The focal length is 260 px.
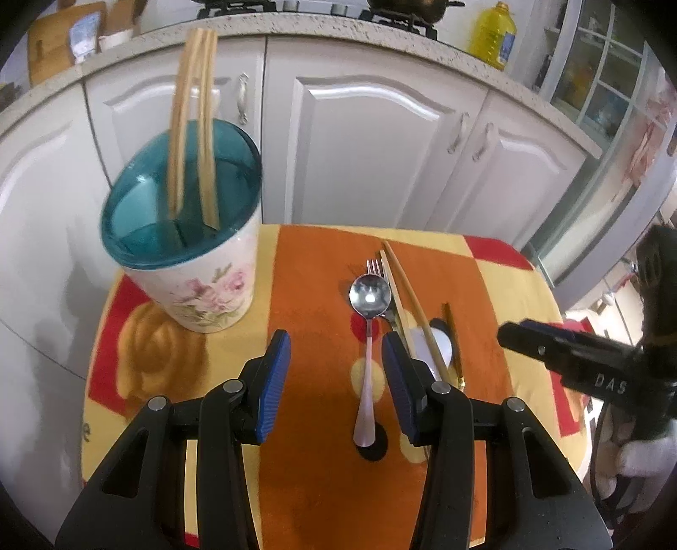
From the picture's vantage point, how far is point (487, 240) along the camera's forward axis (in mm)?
358

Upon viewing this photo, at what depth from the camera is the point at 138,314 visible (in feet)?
0.67

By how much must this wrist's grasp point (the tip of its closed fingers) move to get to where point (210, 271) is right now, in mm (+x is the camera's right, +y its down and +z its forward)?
(-72, -38, 9)

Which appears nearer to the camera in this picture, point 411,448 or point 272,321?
point 411,448

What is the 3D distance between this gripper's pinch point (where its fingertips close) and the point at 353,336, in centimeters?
10.7

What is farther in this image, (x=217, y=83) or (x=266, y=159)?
(x=266, y=159)

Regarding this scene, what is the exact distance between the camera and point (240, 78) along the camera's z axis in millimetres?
350

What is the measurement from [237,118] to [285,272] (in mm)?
373

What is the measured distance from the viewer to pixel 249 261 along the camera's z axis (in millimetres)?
179

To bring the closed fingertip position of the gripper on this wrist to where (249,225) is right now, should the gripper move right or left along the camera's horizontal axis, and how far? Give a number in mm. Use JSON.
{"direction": "left", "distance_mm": 51}

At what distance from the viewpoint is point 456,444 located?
2.08 inches

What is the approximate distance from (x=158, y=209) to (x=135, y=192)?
2.6cm

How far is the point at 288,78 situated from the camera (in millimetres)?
368

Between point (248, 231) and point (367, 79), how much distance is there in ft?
1.37

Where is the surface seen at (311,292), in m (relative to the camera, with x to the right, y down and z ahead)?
(-0.023, 0.015, 0.256)

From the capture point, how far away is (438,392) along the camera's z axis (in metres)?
0.07

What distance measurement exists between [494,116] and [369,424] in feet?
2.01

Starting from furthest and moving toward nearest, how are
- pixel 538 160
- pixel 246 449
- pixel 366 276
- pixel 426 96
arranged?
pixel 538 160, pixel 426 96, pixel 366 276, pixel 246 449

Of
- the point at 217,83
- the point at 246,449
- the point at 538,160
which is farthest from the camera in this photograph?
the point at 538,160

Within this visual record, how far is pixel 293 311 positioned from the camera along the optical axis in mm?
241

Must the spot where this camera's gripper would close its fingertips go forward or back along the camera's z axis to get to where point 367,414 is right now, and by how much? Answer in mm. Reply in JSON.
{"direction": "forward", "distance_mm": 61}

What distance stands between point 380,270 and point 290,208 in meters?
0.42

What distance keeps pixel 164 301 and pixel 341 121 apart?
18.07 inches

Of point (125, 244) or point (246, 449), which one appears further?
point (246, 449)

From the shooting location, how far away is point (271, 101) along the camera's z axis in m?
0.40

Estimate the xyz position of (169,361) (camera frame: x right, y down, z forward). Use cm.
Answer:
(-14.6, 7.4, 18.8)

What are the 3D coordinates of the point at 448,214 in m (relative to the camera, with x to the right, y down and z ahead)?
(0.313, -0.173, 0.655)
